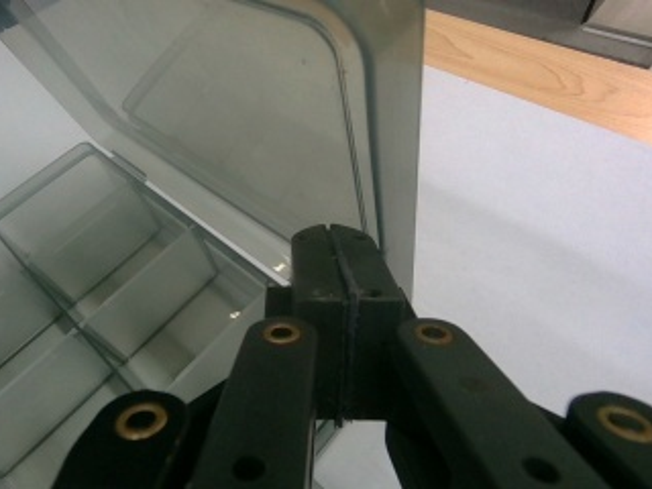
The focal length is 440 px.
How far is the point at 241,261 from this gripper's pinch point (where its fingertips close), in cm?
8.2

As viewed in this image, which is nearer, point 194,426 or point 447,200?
point 194,426

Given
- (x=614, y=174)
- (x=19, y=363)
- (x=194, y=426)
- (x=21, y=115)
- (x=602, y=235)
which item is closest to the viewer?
(x=194, y=426)

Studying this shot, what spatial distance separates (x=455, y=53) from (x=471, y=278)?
0.723ft

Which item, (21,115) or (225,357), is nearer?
(225,357)

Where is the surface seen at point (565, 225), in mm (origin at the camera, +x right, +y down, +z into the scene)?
(119, -10, 233)

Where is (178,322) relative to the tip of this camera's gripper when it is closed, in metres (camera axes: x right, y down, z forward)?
(-0.071, 0.032, 0.097)

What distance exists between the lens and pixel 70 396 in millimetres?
180

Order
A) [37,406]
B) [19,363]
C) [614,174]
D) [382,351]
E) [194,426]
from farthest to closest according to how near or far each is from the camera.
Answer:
[614,174] → [19,363] → [37,406] → [382,351] → [194,426]

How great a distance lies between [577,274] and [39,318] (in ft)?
0.85

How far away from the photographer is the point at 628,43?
141.6 centimetres

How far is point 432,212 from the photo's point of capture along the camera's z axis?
242 millimetres

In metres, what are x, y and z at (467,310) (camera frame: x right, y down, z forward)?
(0.064, 0.030, 0.208)

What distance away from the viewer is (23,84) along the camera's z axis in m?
0.34

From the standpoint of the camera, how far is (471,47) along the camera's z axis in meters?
0.36

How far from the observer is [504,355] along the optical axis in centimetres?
19.5

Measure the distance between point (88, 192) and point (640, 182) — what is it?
0.976 ft

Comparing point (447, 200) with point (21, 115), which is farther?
point (21, 115)

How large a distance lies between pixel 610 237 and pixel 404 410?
199mm

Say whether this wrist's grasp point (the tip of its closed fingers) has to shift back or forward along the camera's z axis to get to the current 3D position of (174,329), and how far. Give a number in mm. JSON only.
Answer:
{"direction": "forward", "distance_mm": 96}

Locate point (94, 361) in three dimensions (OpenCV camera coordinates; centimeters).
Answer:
(-9.9, 5.1, 18.2)

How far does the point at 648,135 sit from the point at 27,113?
43.2 cm

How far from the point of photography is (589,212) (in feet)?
0.78

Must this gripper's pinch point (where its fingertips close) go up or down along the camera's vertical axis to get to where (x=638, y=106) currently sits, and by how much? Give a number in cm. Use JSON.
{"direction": "up", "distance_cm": 9.7}

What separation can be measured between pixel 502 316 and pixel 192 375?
13.7 cm

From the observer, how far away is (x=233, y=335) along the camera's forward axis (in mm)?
166

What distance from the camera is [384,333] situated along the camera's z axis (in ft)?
0.26
